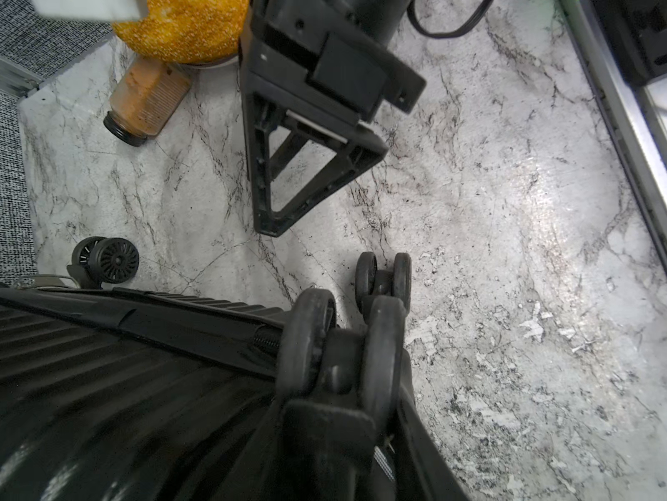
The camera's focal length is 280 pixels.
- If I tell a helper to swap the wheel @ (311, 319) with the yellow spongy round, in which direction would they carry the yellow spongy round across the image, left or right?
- Right.
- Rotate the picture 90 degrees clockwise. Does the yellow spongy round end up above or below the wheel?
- Above.
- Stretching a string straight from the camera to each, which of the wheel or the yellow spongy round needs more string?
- The yellow spongy round.
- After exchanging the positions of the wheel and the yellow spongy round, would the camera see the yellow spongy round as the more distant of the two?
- No.
